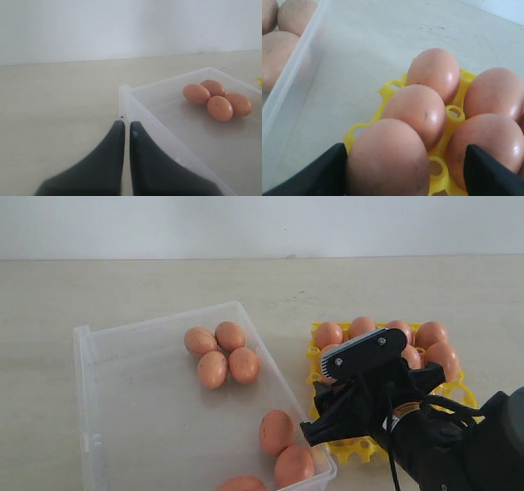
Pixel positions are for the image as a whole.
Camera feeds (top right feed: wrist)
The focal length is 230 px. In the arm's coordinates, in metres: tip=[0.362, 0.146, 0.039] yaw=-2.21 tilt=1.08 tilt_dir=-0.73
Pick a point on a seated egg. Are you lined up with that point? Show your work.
Seated egg: pixel (387, 169)
Where the gripper would land if lowered vertically: (407, 159)
Gap right in the picture ≈ -0.012 m
Gap up in the picture ≈ -0.015 m
Picture right, in the arm's axes = (cos(yaw), sin(yaw)) = (cos(-2.21), sin(-2.21)) = (-0.597, -0.803)
Picture up, in the arm's axes = (-sin(yaw), cos(yaw)) = (0.803, -0.597)
Move = gap right × picture right + gap up × picture up = -0.012 × (-0.597, -0.803) + (-0.015) × (0.803, -0.597) = (-0.005, 0.019) m
Target = tip + move = (0.362, 0.146) + (-0.005, 0.019) = (0.357, 0.165) m
Length of the move = √((-0.005)² + 0.019²) = 0.01965 m
Lined up (within 0.02 m)? 0.01965 < 0.02, so yes
